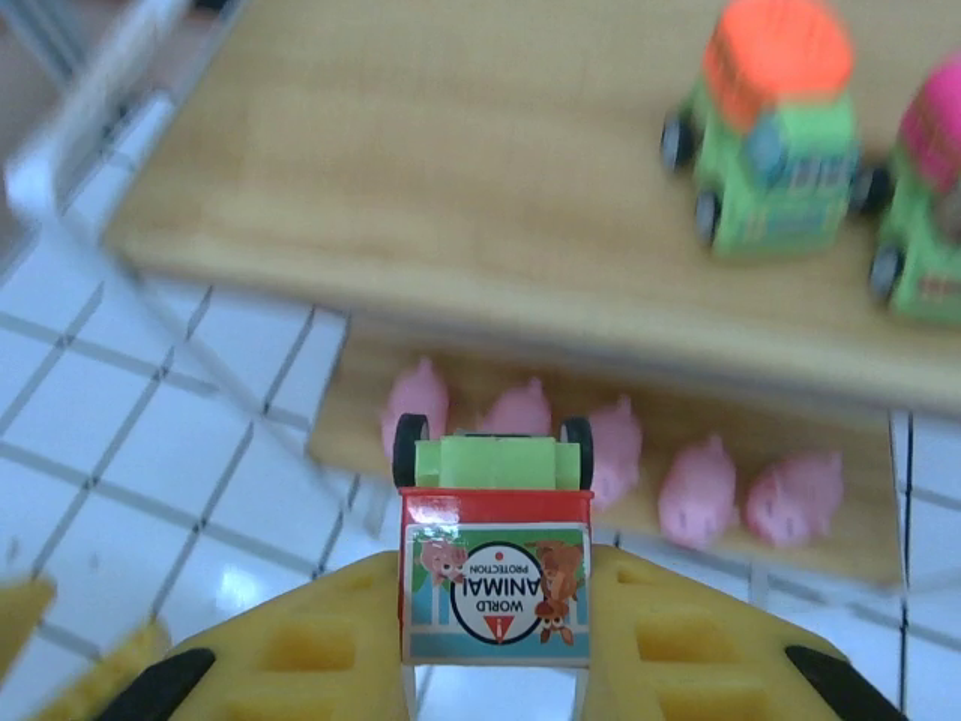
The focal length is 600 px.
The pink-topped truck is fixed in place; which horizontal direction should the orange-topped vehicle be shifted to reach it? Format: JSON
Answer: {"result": "right"}
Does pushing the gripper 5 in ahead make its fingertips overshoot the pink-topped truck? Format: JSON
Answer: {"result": true}
